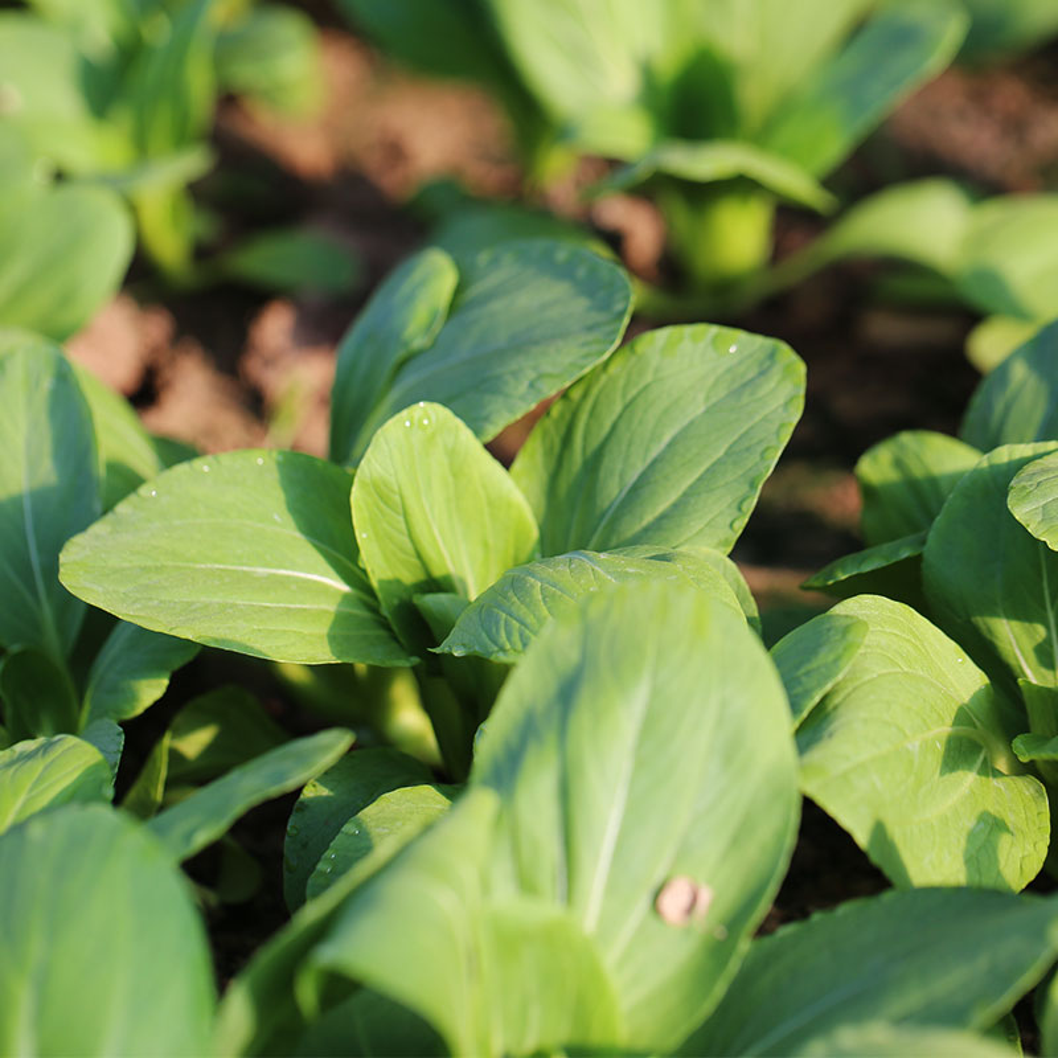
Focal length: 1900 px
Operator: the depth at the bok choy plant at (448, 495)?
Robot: 44.9 centimetres from the camera.
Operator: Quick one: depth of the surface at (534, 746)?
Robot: 36.0 centimetres, roughly.
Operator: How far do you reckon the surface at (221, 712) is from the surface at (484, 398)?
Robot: It's about 10.7 centimetres.
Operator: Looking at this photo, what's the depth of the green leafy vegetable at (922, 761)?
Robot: The green leafy vegetable at (922, 761) sits about 39.7 centimetres away.
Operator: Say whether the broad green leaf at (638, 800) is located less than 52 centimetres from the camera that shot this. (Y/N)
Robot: Y
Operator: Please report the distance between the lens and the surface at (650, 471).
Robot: Roughly 46.3 centimetres from the viewpoint.
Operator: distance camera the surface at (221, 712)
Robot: About 49.3 centimetres from the camera.
